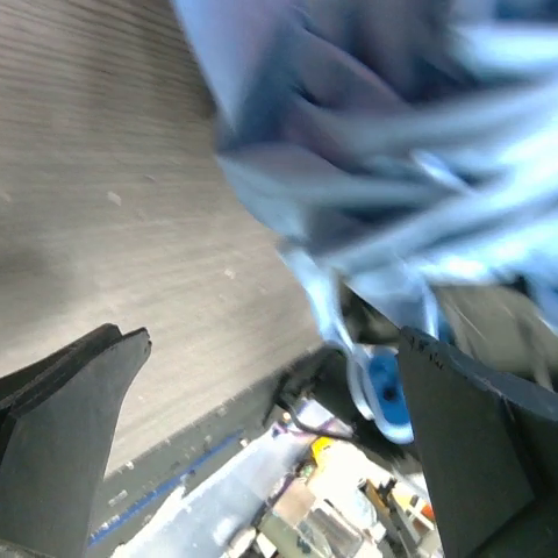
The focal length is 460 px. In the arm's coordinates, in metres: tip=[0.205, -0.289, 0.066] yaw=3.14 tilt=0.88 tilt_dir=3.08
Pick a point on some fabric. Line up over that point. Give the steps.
Fabric: at (427, 144)
Going straight down, the gripper lands at: (146, 252)
Gap right in the image: about 0.026 m
Gap up in the image: about 0.071 m
Image right, in the arm's axes = (cos(yaw), sin(yaw)) = (cos(3.14), sin(3.14)) = (-1.000, 0.002)
Image up, in the arm's axes = (-sin(yaw), cos(yaw)) = (-0.002, -1.000)
Move = gap right * image right + gap up * image up = 0.026 * (-1.000, 0.002) + 0.071 * (-0.002, -1.000) = (-0.026, -0.071) m
Target = tip + move = (0.205, -0.289) + (-0.026, -0.071) = (0.179, -0.360) m
Distance to move = sqrt((-0.026)^2 + (-0.071)^2) = 0.076 m
Lined up before moving (within 0.02 m)? 0.076 >= 0.02, so no
